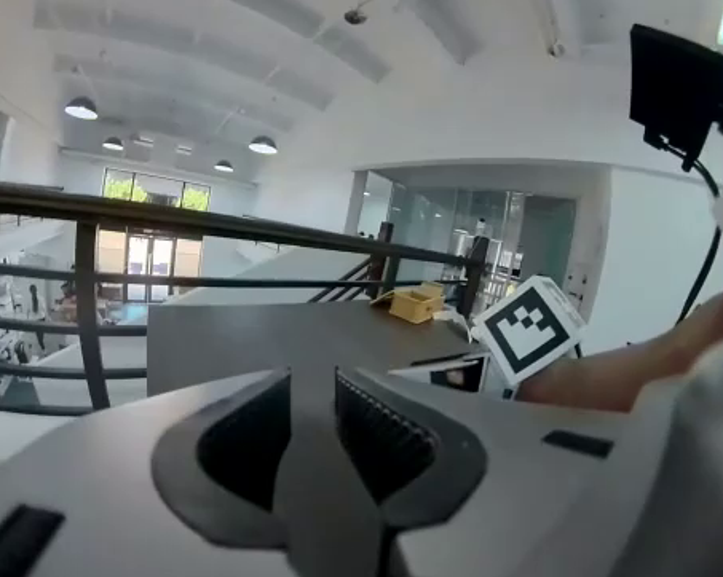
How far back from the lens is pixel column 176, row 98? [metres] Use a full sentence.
From the lens, pixel column 176, row 98 is about 3.002 metres away.
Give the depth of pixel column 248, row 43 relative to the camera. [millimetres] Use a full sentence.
Looking through the camera, pixel column 248, row 43 is about 2254 millimetres away.
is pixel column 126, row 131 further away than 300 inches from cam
No
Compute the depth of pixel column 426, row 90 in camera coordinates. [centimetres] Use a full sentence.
Pixel column 426, row 90 lies at roughly 268.6 centimetres from the camera.
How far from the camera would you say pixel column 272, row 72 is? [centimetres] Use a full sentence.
Looking through the camera, pixel column 272, row 72 is about 289.7 centimetres away.
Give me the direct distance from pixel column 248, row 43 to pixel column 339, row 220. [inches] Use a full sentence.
A string stretched from pixel column 248, row 43 to pixel column 339, row 220 would measure 135.0 inches.
